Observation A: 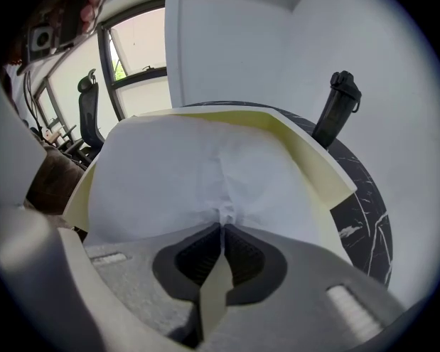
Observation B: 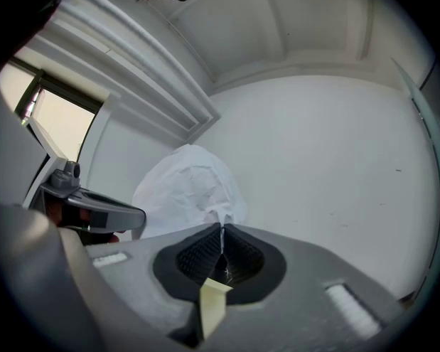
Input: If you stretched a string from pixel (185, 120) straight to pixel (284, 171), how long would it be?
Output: 142.1 cm.
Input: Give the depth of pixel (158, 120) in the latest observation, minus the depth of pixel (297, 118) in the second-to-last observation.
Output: 74.3 cm.
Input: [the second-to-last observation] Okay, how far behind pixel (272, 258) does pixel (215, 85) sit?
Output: 79.0 cm.
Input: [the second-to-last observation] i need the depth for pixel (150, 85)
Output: 94.9 cm.
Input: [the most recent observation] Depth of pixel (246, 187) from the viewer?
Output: 90.1 cm.
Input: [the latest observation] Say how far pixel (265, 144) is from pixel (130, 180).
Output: 134.9 cm.
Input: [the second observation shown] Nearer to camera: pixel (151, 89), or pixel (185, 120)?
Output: Pixel (151, 89).
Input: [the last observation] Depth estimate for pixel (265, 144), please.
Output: 89.5 cm.
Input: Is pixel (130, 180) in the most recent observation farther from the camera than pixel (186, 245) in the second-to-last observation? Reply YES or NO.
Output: YES.
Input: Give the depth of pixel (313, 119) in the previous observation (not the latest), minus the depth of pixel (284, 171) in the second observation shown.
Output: -24.6 cm.
